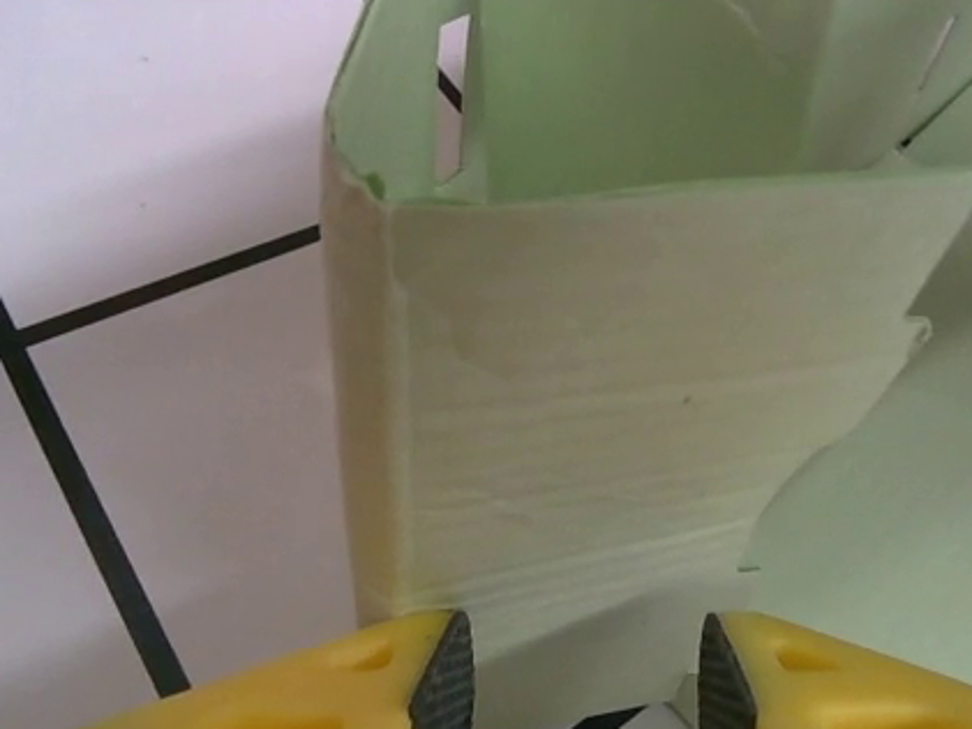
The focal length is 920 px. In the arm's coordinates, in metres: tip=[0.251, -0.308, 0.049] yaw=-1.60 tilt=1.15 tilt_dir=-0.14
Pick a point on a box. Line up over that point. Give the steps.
Box: pixel (624, 386)
Spot straight below the gripper: (531, 726)
Gap right in the image ≈ -0.004 m
Gap up in the image ≈ 0.012 m
Image right, in the arm's axes = (cos(yaw), sin(yaw)) = (cos(-1.60), sin(-1.60)) = (-0.029, -1.000)
Image up, in the arm's axes = (-sin(yaw), cos(yaw)) = (1.000, -0.029)
Move = gap right * image right + gap up * image up = -0.004 * (-0.029, -1.000) + 0.012 * (1.000, -0.029) = (0.012, 0.004) m
Goal = tip + move = (0.251, -0.308) + (0.012, 0.004) = (0.263, -0.304) m
Distance to move = sqrt(0.012^2 + 0.004^2) = 0.013 m
Lined up already (within 0.02 m)? 0.013 < 0.02, so yes
